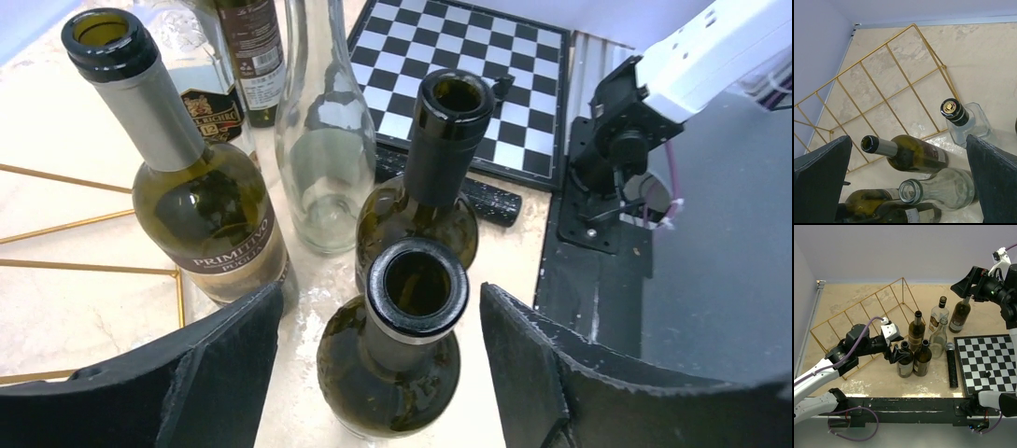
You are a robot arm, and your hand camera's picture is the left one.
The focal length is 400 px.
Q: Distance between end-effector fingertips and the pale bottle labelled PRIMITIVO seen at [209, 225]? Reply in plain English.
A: Looks like 0.124 meters.
